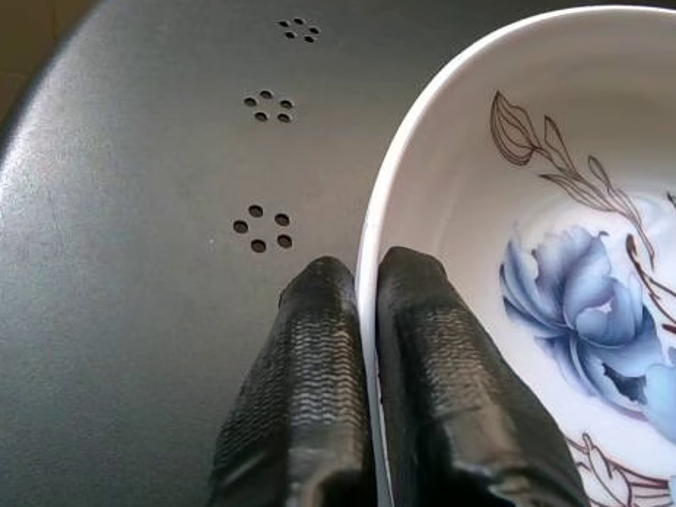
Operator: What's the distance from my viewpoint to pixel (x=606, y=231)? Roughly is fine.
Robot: The camera is 14 cm from pixel (x=606, y=231).
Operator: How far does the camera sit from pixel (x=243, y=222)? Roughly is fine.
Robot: Depth: 15 cm.
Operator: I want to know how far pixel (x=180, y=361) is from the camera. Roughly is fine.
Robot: About 13 cm.
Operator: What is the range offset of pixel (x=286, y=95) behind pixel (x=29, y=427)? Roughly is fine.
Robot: Depth difference is 8 cm.
